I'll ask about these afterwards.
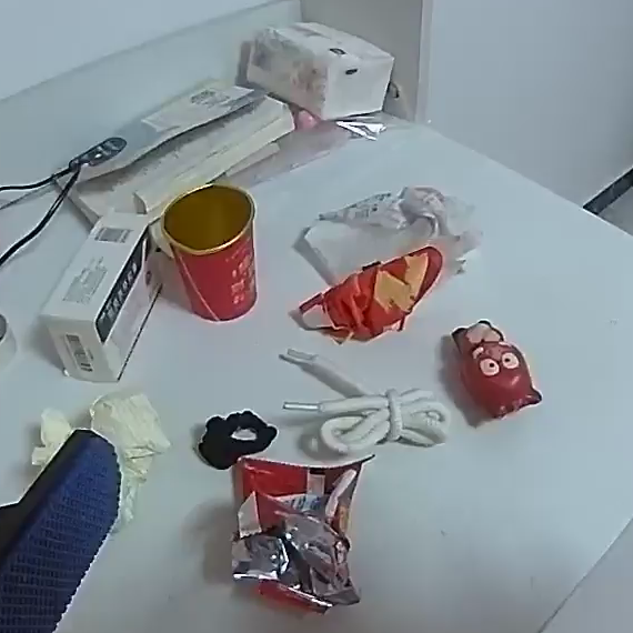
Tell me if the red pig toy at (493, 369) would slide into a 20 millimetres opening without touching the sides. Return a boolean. false
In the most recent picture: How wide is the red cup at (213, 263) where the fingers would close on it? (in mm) 60
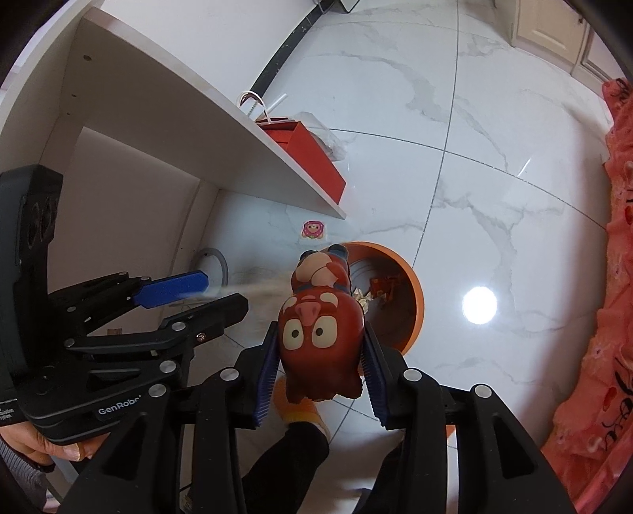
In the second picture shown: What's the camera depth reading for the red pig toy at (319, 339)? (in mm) 93
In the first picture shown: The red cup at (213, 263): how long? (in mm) 98
